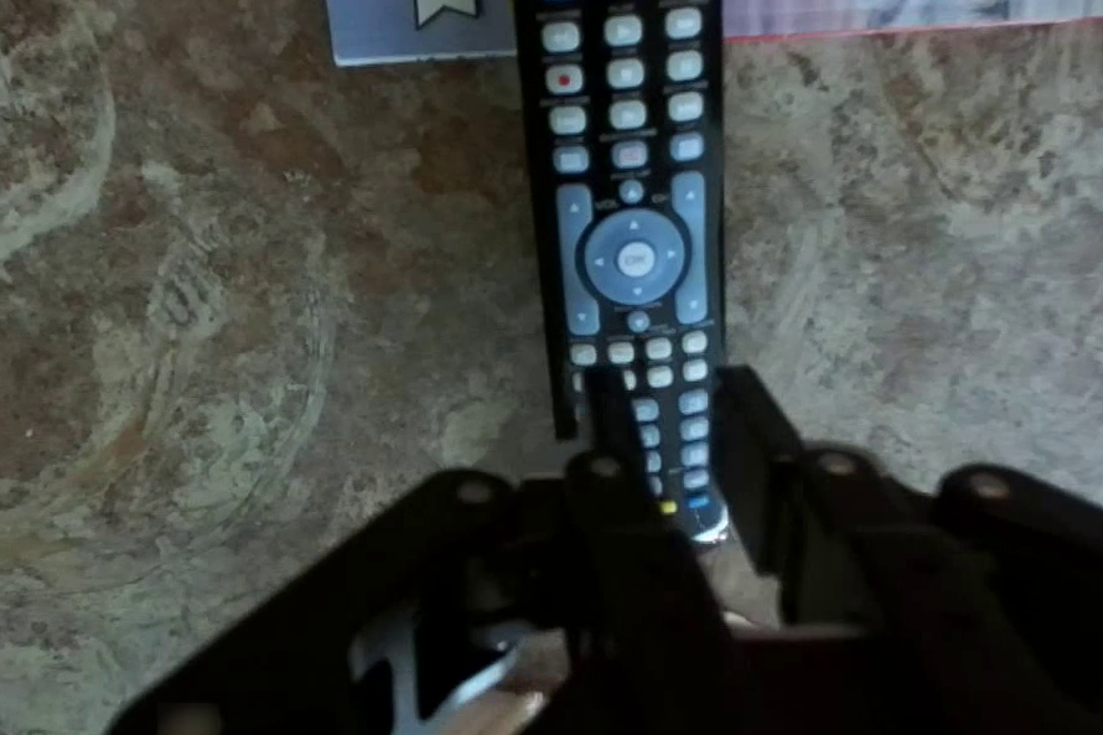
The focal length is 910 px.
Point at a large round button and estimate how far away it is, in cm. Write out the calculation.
Location: (635, 249)
Edge pixels: (588, 274), (682, 238)
Size in the image = sqrt((682 - 588)^2 + (274 - 238)^2) = 101 px
Actual size ≈ 2.2 cm
Distance from the camera = focal length * actual size / size in the image = 910 * 2.2 / 101 = 19.8 cm
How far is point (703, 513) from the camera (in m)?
0.22
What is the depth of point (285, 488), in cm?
28.1
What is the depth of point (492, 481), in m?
0.12
